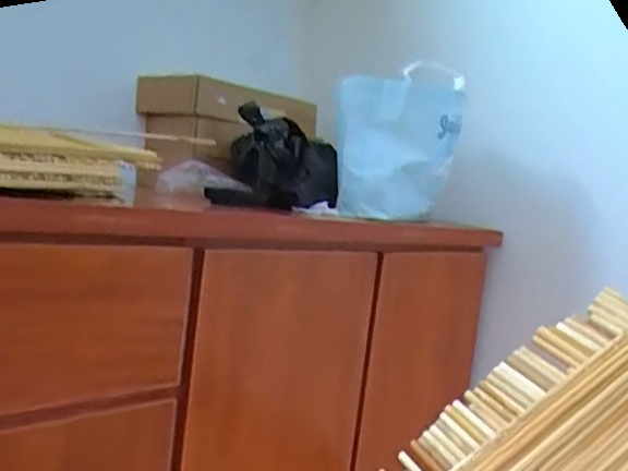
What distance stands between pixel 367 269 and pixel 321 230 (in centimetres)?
14.0

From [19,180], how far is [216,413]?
0.45 meters

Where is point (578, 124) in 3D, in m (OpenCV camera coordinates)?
(0.646, -0.271, 1.569)

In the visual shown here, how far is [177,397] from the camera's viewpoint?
0.88 meters

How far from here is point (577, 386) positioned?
0.43m

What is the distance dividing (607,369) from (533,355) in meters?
0.06

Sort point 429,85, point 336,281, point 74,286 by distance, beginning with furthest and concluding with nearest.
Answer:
point 429,85 > point 336,281 > point 74,286

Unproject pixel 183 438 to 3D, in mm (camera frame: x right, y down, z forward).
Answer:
(-183, 286, 902)

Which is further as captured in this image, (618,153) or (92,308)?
(618,153)

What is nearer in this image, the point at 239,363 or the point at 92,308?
the point at 92,308

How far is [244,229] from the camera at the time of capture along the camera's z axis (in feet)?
2.98

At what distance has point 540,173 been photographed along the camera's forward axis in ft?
5.24

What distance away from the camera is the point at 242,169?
1.32 m

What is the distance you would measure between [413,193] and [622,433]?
0.91 metres

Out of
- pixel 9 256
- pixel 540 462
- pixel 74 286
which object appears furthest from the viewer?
pixel 74 286

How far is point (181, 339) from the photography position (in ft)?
2.85

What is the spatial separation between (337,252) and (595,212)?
88.4cm

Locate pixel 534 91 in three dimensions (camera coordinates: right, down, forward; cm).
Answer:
(52.1, -34.1, 151.3)

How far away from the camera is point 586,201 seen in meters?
1.63

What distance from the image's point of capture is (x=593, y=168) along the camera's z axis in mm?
1608

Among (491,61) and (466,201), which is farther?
(466,201)

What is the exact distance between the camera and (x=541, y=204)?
1.63 metres

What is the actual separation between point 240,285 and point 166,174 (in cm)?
30.4
